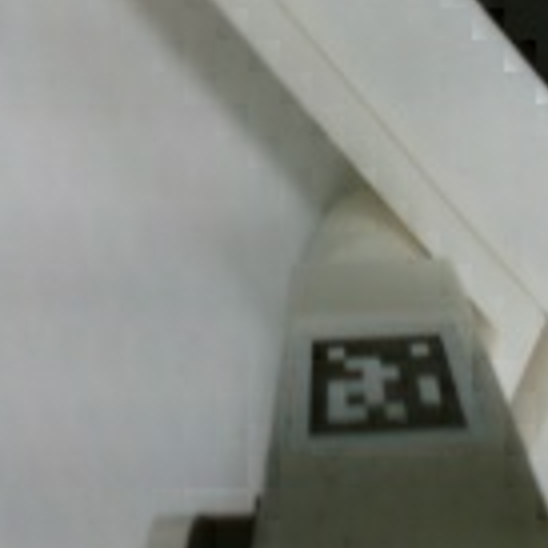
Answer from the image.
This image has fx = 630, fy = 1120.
need distance the spot at pixel (42, 494) to the spot at pixel (502, 86)
Give it in mm.
Answer:
124 mm.
In this picture, how far from the camera is the spot at pixel (42, 494), in mm?
Answer:
168 mm.
From the camera, how far is the spot at pixel (514, 378), in mm?
Answer:
122 mm.
